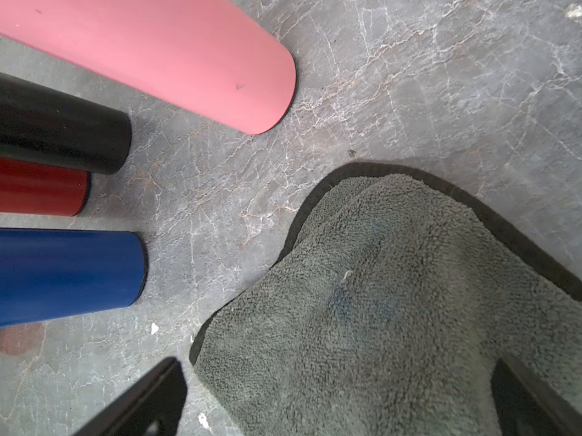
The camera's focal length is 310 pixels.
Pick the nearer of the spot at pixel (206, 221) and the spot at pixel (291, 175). The closer one is the spot at pixel (291, 175).
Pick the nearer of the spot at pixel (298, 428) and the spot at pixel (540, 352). The closer one is the spot at pixel (540, 352).
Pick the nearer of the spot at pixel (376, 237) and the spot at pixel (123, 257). The closer one is the spot at pixel (376, 237).
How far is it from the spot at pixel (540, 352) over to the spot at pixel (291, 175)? Around 15.6 cm, point to point.
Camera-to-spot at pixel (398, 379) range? 13.0 cm, roughly.
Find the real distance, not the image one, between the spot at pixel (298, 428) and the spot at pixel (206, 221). About 15.3 cm, straight-line.
